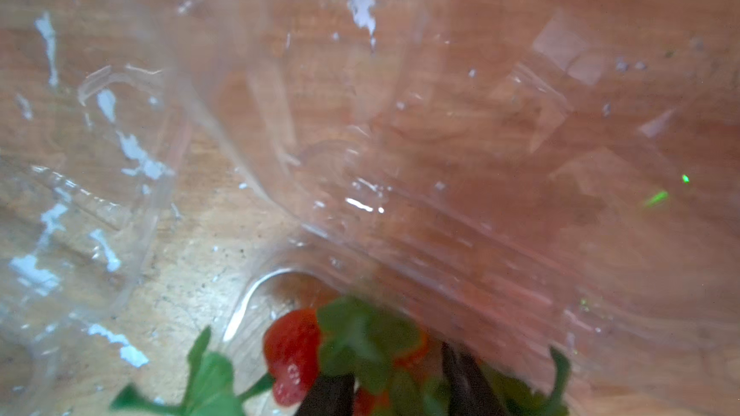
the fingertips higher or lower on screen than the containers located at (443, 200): lower
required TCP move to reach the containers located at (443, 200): right: 1.3 centimetres, up: 3.9 centimetres, forward: 2.5 centimetres
